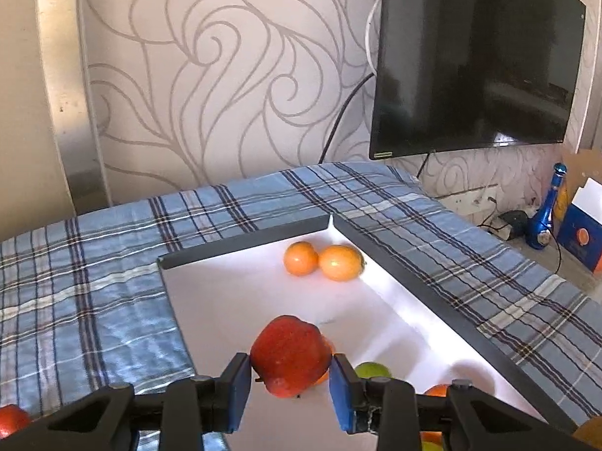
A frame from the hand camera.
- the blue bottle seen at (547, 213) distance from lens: 100.7 centimeters
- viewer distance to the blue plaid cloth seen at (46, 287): 31.9 centimeters
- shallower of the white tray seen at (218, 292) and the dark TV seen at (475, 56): The white tray
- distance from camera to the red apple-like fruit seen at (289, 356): 14.0 centimeters
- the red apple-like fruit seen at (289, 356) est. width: 3.1 centimeters
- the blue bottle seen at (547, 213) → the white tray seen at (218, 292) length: 117.6 centimeters
